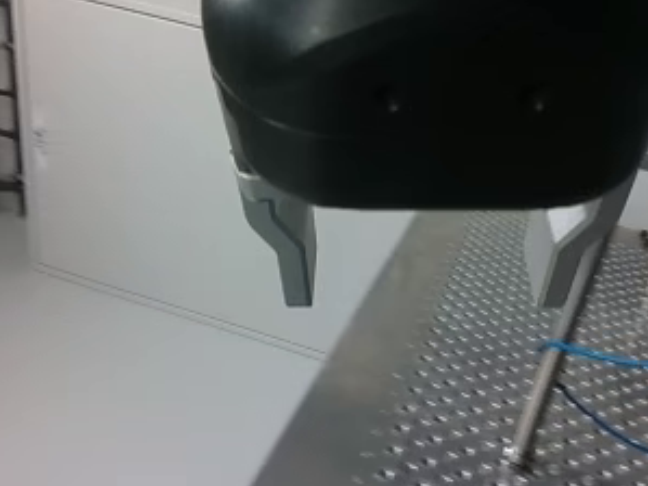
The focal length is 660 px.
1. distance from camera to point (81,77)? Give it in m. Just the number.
1.49
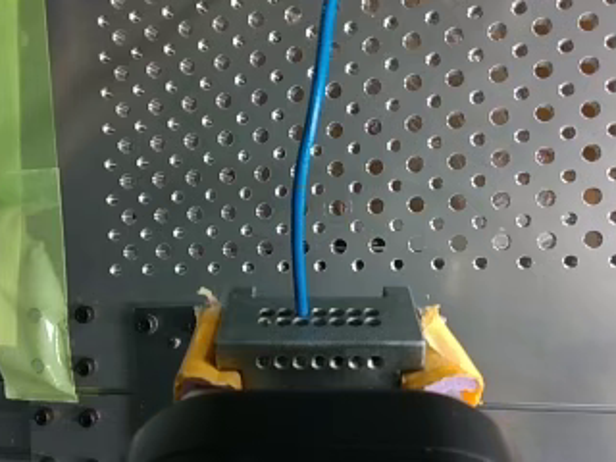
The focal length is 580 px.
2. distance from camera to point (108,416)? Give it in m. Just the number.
0.33
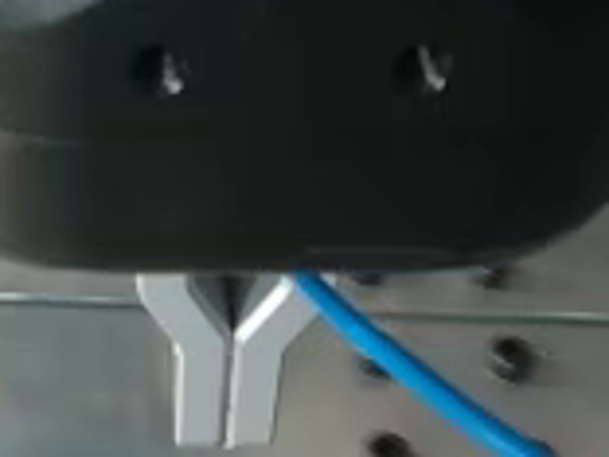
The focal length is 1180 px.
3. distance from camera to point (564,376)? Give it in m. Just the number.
0.28
